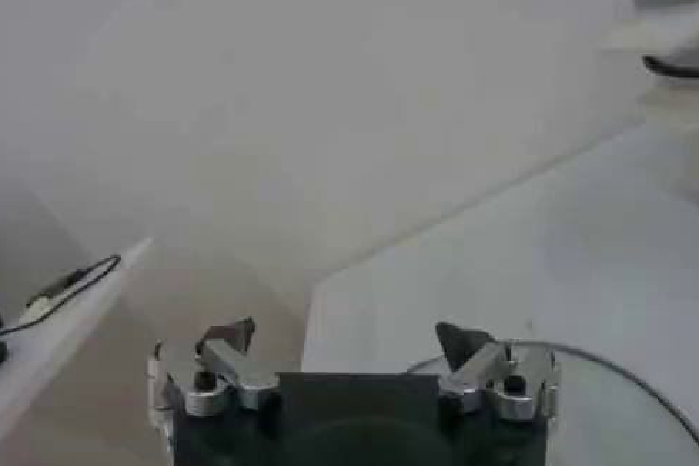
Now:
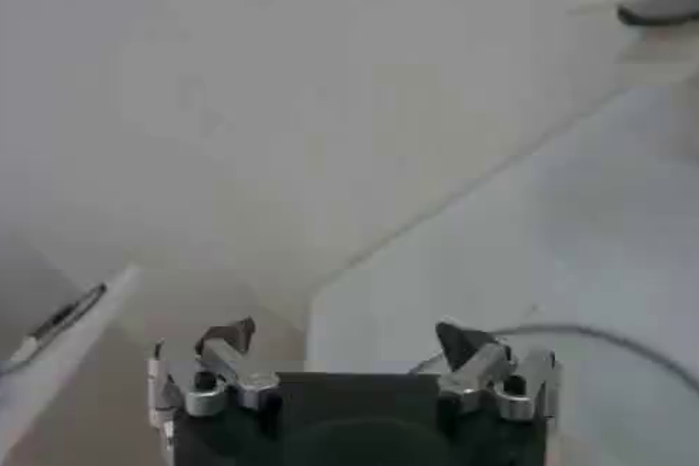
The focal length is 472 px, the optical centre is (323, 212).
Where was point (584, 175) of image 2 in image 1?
[590, 204]
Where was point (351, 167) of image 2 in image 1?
[366, 168]
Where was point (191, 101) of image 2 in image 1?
[220, 87]
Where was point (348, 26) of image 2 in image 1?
[381, 32]
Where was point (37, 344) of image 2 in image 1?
[48, 305]
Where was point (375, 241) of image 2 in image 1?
[380, 242]
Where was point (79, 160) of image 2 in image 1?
[102, 130]
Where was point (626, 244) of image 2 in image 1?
[624, 275]
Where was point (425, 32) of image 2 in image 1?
[454, 47]
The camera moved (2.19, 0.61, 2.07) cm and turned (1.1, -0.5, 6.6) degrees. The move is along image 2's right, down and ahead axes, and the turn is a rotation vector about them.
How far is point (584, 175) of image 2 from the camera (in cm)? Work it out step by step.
Match in image 1: (590, 204)
Lens distortion: small
Corrected for the turn = (590, 204) rotated by (-1.1, 0.5, -6.6) degrees = (593, 182)
Shift in x = 593 - 584 = 9 px, too small to triangulate
Depth: about 50.4 cm
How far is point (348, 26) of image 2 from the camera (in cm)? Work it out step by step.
Match in image 1: (381, 32)
Lens distortion: small
Corrected for the turn = (381, 32) rotated by (-1.1, 0.5, -6.6) degrees = (364, 36)
Shift in x = 364 - 348 = 16 px
Pixels from centre = 364 - 323 = 41 px
Depth = (focal length * move right - pixels from centre * move ahead) / shift = (472 * 2.19 - 41 * 2.07) / 16 = (1033.68 - 84.87) / 16 = 948.81 / 16 = 59.3 cm
